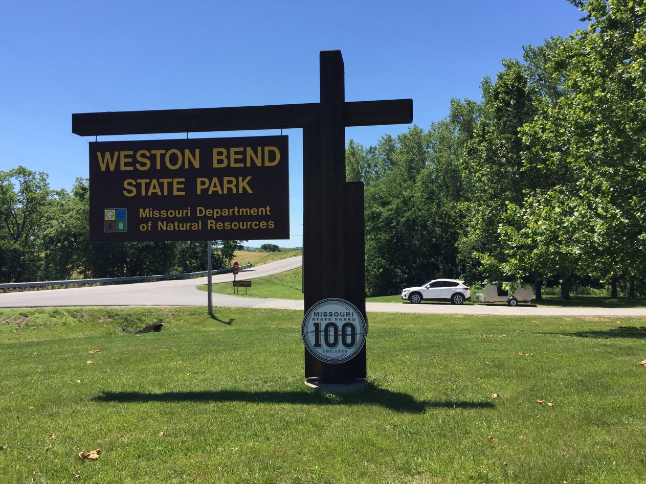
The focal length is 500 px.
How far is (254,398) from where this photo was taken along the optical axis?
6.56 m

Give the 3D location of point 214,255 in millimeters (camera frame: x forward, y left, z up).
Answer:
(67054, 14543, -1776)

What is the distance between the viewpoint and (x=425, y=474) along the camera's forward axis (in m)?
4.15

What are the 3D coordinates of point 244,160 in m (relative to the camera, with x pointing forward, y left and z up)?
(7.87, 1.23, 1.28)

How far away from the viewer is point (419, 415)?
5.73 metres

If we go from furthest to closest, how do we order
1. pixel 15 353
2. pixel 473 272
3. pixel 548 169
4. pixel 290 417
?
pixel 473 272 → pixel 548 169 → pixel 15 353 → pixel 290 417

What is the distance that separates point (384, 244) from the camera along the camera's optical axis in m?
44.2

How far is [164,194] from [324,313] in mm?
3206

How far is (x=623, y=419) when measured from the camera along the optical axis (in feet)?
17.9

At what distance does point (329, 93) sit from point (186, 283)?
38.1 m

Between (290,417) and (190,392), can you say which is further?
(190,392)

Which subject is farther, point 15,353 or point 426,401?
point 15,353

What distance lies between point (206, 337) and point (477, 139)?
23.1m

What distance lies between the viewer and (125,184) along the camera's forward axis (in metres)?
8.13

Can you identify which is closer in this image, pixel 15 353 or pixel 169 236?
pixel 169 236

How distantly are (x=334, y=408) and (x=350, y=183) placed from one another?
3.27 meters

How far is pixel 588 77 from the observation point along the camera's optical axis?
657 inches

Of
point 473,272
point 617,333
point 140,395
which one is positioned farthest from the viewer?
point 473,272

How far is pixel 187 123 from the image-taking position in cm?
793

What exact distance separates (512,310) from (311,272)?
2025cm

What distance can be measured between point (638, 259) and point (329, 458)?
1429 centimetres

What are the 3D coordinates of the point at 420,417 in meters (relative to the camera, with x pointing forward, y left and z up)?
(5.65, -1.10, -1.98)

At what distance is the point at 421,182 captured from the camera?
150 ft
